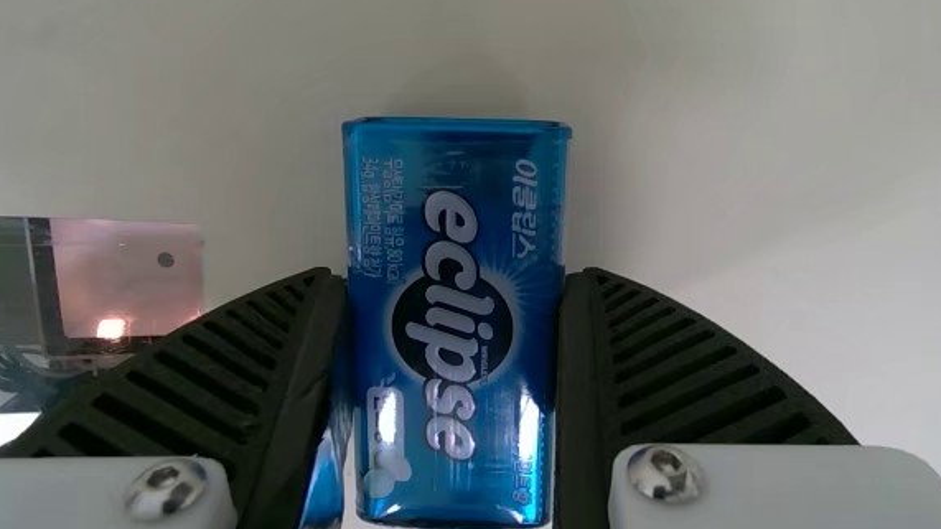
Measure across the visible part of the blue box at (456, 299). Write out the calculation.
True size ≈ 7.2 cm
Edge pixels: (456, 121), (456, 526)
Size in the image = 526 - 121 = 405 px
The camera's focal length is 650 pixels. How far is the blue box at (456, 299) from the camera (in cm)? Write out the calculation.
Distance from the camera = focal length * true size / size in the image = 650 * 7.2 / 405 = 11.6 cm
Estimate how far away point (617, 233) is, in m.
0.135
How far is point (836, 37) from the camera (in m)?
0.130
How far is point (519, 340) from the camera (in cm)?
11.2
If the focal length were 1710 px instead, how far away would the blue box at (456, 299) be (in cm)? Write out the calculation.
Distance from the camera = focal length * true size / size in the image = 1710 * 7.2 / 405 = 30.4 cm
